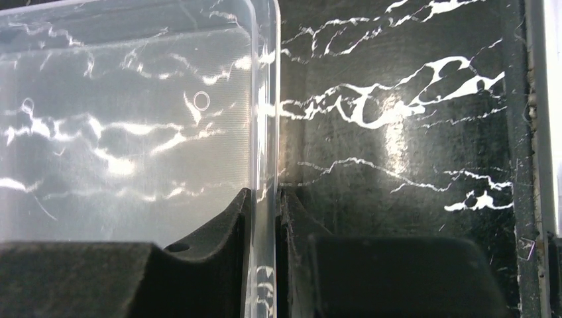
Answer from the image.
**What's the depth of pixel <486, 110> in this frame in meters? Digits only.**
0.163

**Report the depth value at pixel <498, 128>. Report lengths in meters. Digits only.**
0.162

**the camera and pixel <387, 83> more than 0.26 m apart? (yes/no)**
No.

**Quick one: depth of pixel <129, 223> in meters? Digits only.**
0.198

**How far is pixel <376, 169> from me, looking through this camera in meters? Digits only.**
0.173

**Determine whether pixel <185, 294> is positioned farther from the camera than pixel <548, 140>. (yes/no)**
No.

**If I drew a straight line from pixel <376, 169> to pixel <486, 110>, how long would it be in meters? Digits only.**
0.070

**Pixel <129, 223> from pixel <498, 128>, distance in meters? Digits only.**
0.240

